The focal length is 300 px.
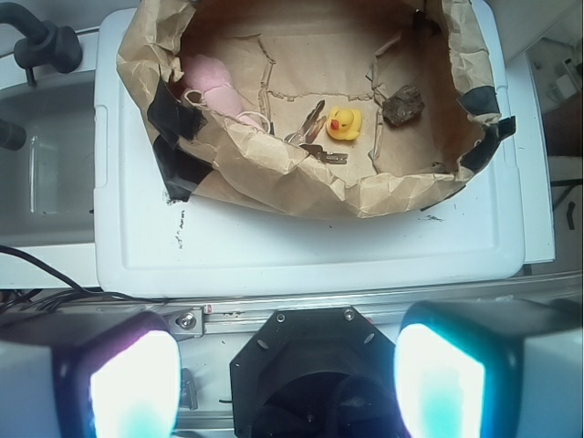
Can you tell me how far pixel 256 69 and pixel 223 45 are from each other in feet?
0.138

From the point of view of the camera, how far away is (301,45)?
28.7cm

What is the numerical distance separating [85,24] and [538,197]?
509 mm

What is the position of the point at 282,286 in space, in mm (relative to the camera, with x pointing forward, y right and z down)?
(280, 5, 59)

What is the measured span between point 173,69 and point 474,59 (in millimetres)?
198

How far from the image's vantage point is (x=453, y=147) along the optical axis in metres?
0.257

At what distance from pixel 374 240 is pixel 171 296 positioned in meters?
0.198

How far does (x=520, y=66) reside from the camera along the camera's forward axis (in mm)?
287

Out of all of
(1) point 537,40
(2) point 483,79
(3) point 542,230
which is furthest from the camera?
(3) point 542,230

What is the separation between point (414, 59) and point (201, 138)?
0.227 metres

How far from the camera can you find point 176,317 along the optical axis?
278 millimetres

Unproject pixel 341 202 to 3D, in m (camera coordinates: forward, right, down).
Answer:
(0.182, 0.039, -0.013)

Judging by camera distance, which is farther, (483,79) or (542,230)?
(542,230)

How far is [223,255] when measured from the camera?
28.2 cm

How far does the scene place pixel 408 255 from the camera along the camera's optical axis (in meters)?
0.281

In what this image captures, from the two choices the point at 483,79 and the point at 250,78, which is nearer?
the point at 483,79

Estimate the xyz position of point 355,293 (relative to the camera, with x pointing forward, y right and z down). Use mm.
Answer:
(280, 73, 65)

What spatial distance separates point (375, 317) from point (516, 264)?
15.0 centimetres

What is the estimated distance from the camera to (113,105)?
290 mm

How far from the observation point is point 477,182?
0.284m

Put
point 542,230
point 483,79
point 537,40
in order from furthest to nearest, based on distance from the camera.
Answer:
point 542,230 > point 537,40 > point 483,79

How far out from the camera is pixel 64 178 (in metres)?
0.294

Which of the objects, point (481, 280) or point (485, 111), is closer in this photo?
point (485, 111)
